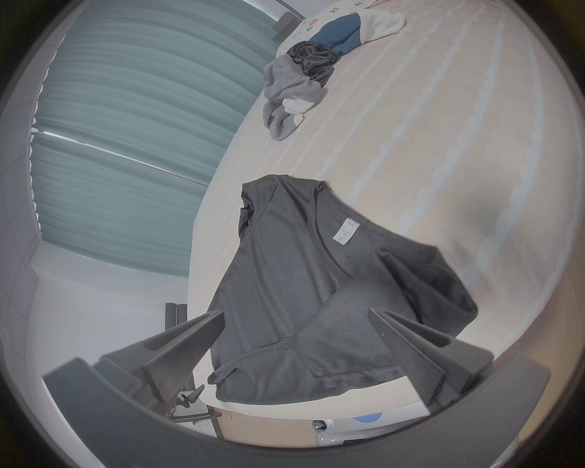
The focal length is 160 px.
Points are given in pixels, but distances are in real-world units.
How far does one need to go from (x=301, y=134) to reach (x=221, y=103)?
4.363 ft

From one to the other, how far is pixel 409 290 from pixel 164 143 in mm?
1809

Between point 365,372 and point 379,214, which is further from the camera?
point 379,214

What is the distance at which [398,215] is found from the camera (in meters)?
0.14

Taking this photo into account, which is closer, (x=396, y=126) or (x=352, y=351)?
(x=352, y=351)

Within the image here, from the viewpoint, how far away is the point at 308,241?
0.732 feet

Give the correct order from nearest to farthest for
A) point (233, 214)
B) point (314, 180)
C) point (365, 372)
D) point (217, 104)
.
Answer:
point (365, 372) → point (314, 180) → point (233, 214) → point (217, 104)

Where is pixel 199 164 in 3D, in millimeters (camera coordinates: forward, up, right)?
(1346, 682, -911)

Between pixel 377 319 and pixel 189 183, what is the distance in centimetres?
185.6

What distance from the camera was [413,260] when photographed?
0.12 metres

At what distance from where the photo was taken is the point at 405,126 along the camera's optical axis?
0.15 metres

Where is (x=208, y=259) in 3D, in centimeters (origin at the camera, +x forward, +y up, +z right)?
(66.7, -11.5, -38.4)

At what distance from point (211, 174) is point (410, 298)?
5.796ft

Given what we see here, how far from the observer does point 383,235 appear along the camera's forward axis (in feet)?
0.49

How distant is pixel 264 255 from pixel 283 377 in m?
0.21

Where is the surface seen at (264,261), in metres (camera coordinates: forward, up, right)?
(0.298, -0.052, -0.054)

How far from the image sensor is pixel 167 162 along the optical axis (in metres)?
1.19

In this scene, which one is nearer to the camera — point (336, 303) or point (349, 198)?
point (336, 303)

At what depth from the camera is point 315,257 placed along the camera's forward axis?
207 mm

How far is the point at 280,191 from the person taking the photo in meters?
0.30

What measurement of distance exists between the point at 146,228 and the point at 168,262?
2.337 feet

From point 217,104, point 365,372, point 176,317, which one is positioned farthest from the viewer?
point 176,317

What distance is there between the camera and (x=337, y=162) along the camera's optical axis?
0.739 ft
